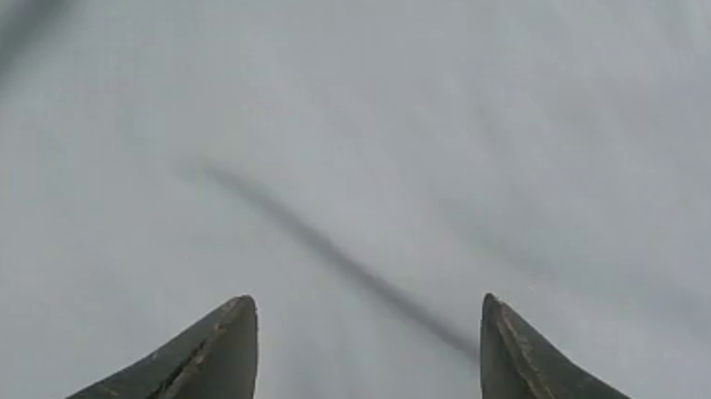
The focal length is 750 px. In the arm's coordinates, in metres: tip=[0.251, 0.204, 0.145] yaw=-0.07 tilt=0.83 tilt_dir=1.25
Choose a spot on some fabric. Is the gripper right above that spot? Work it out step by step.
Fabric: at (606, 50)
Going straight down, the gripper lands at: (283, 247)
Offset right in the image ≈ 0.134 m
Offset up in the image ≈ 0.079 m
Image right, in the arm's axes = (cos(yaw), sin(yaw)) = (cos(-0.07), sin(-0.07)) = (0.998, -0.070)
Image up, in the arm's axes = (-sin(yaw), cos(yaw)) = (0.070, 0.998)
Move = offset right × image right + offset up × image up = 0.134 × (0.998, -0.070) + 0.079 × (0.070, 0.998) = (0.139, 0.069) m
Goal = tip + move = (0.251, 0.204) + (0.139, 0.069) = (0.390, 0.273) m
Distance to move = √(0.139² + 0.069²) = 0.155 m
Lined up (within 0.02 m)? 0.155 ≥ 0.02, so no
